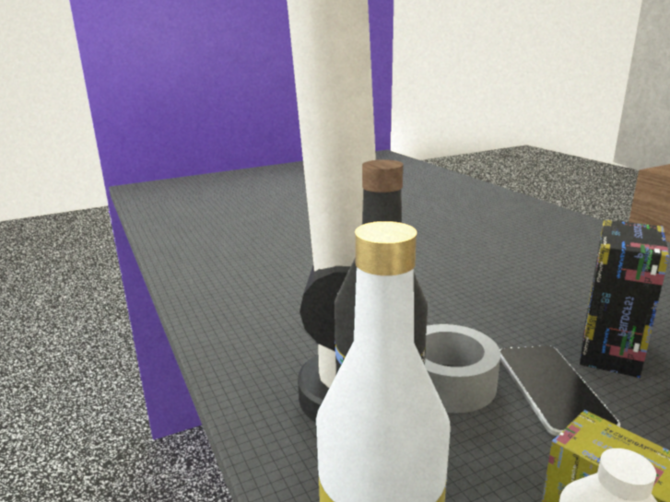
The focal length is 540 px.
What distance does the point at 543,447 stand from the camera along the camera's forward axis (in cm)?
54.8

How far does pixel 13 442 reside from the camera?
6.089ft

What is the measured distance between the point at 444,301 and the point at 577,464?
41.9 cm

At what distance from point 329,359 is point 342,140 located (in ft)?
0.763

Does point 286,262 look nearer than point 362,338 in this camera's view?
No

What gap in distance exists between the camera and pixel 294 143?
5.674 feet

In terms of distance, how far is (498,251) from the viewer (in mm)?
1025

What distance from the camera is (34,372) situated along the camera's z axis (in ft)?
7.365

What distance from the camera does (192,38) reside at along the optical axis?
4.892 feet

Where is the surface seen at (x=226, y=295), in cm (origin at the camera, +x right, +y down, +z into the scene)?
(-17.7, 7.2, 87.5)

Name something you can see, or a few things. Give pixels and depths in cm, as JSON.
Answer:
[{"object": "phone", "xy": [552, 387], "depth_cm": 62.5}, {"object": "box", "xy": [624, 297], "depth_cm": 62.6}, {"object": "bottle", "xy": [382, 405], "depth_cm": 27.7}]

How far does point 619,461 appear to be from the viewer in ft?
1.116

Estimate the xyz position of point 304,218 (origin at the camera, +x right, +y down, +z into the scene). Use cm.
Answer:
(-6.9, -7.3, 122.3)

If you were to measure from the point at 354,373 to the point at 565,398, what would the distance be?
1.365ft

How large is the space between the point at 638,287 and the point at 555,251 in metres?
0.411

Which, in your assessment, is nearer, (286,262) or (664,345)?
(664,345)

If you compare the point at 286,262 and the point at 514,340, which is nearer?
the point at 514,340

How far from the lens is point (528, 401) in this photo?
61.1 centimetres
